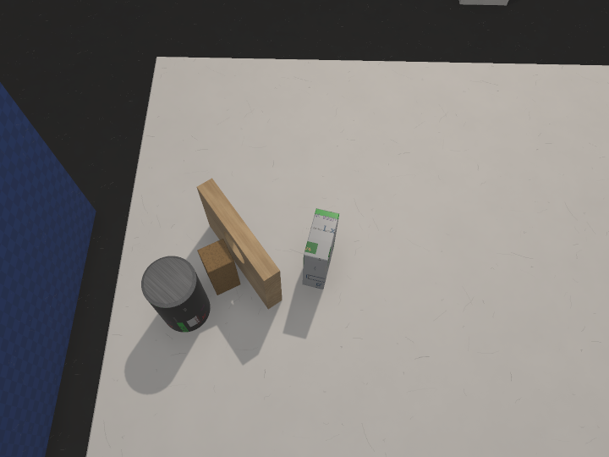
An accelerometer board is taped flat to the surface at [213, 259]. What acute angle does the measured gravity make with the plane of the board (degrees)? 90 deg
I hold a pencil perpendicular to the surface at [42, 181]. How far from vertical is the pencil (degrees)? 90 deg
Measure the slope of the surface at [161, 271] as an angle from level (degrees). 0 deg
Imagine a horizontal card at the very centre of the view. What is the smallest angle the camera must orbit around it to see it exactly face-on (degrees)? 26 deg
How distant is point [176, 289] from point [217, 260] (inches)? 3 inches
